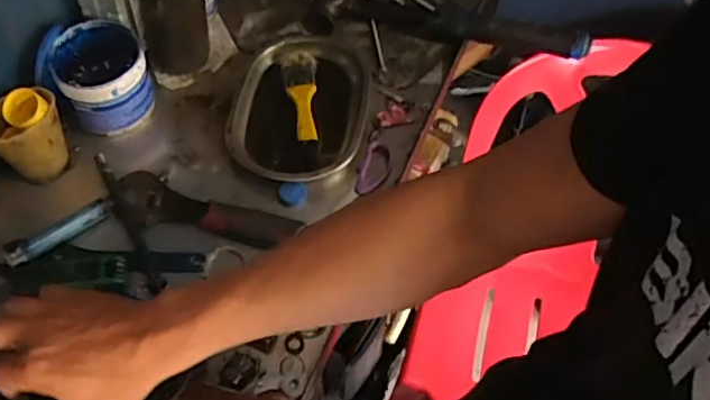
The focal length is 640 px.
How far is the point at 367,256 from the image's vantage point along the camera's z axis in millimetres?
433

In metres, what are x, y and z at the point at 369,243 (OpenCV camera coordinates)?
(0.008, 0.028, 0.430)

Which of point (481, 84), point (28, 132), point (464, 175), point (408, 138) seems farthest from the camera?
point (481, 84)

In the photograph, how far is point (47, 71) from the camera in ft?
2.289

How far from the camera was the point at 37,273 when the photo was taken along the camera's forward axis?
61.8cm

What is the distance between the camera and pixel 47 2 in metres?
0.673

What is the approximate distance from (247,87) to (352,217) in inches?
15.83

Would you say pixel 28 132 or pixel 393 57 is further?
pixel 393 57

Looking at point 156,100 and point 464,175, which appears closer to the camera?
point 464,175

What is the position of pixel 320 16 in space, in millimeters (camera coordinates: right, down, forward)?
(-48, -242, 832)

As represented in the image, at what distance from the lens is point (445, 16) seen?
0.800 m

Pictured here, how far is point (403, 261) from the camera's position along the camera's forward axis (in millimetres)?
435

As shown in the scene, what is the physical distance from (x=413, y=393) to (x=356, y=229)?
0.668 m

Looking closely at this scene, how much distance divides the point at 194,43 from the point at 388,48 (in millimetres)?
244

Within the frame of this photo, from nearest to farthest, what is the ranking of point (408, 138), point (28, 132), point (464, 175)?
1. point (464, 175)
2. point (28, 132)
3. point (408, 138)

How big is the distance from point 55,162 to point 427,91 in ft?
1.457

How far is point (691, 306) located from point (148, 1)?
64.3 centimetres

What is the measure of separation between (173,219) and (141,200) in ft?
0.141

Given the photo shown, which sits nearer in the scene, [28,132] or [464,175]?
[464,175]

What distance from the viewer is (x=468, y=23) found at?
2.657ft

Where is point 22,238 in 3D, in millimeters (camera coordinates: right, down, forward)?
(-359, 41, 659)

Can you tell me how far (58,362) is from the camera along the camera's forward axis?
1.375 feet

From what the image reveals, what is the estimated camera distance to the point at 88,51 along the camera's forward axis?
0.725 meters
